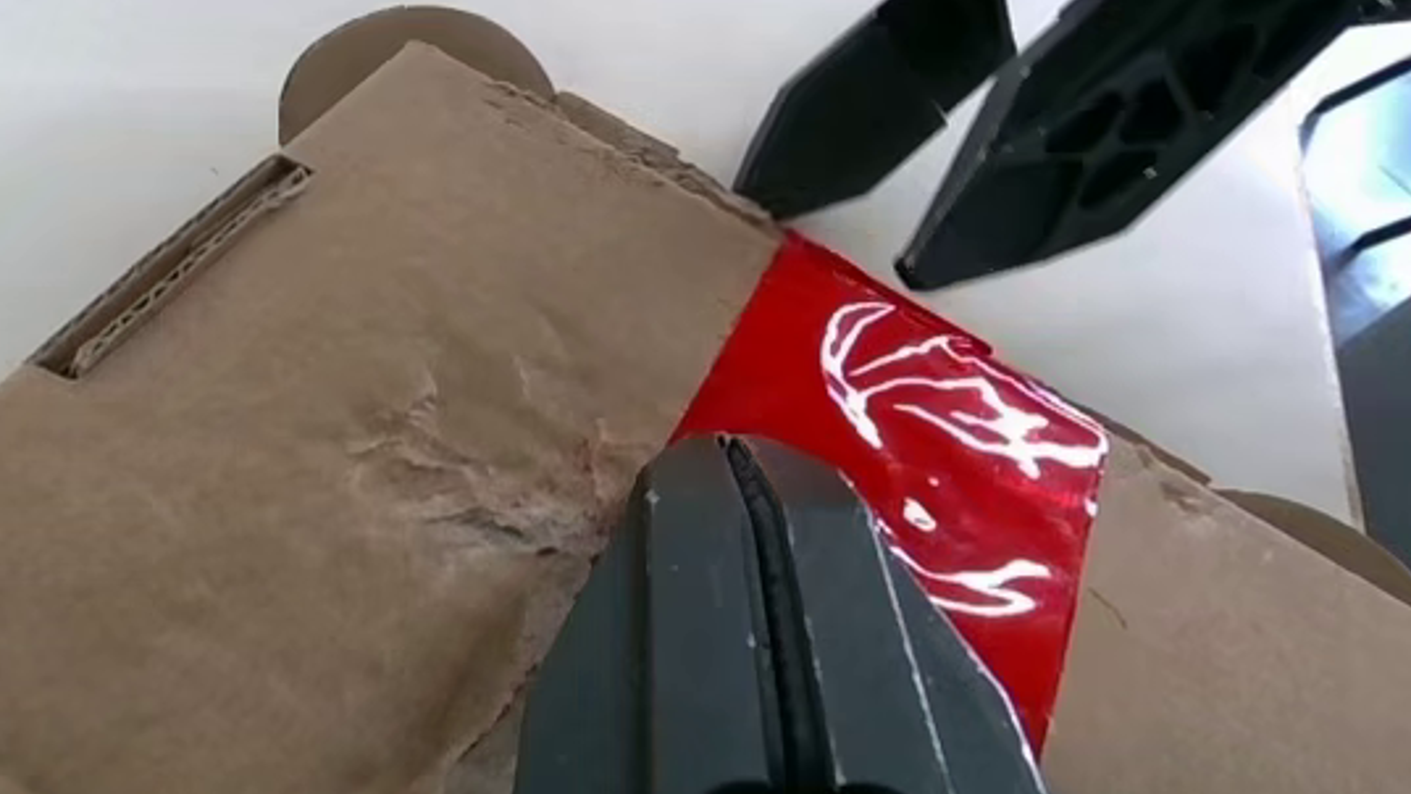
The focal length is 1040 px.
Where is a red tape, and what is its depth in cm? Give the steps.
Pixel: (936, 450)
Edge pixels: (743, 310), (1076, 596)
Size in the image = √((1076 - 743)² + (596 - 310)²) = 439 px
Physical size ≈ 4.9 cm
Distance = focal length · physical size / size in the image = 1040 · 4.9 / 439 = 11.6 cm
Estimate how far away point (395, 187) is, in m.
0.119
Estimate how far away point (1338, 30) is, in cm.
14.5
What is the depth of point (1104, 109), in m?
0.141
